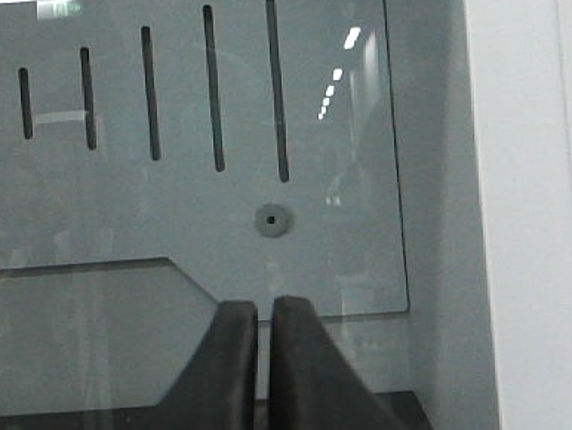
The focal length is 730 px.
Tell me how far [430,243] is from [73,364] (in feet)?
2.05

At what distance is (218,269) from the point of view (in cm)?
113.7

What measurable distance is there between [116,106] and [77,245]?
0.23m

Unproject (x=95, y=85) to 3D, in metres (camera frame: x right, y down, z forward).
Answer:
(-0.294, -0.201, 1.115)

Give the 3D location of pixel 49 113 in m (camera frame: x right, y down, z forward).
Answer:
(-0.365, -0.158, 1.117)

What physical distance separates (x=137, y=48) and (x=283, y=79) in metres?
0.23

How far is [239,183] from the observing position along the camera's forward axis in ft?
3.69

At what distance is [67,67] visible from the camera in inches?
43.82

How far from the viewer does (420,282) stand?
1.02 metres

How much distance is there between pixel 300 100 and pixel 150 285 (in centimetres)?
37.5

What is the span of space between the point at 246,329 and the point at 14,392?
1174 millimetres

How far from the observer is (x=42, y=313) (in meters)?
1.16

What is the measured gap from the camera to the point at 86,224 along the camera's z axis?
3.704 feet

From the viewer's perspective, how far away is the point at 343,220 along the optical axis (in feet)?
3.70

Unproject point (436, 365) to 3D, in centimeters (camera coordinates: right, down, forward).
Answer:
(19.6, 19.5, 97.3)

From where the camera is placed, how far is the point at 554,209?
305 millimetres

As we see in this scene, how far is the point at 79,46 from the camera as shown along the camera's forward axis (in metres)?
1.11

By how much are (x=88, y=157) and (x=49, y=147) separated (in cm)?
6.2
